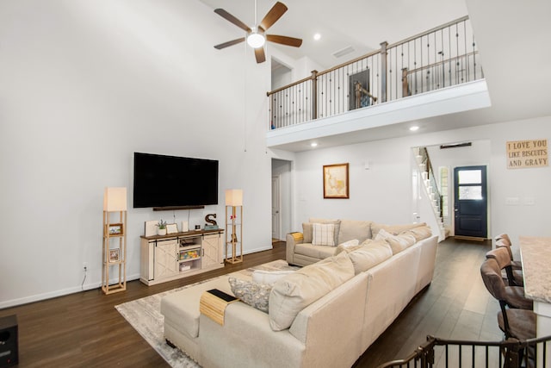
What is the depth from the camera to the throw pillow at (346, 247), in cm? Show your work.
Opposite edges: (335, 251), (360, 242)
Real span parallel to the image plane ≈ 29.0 cm
Span in the image = √((360 - 335)² + (251 - 242)²) = 27 px
Focal length ≈ 260 px
Distance = focal length × real span / span in the image = 260 × 29.0 / 27 = 279.3 cm
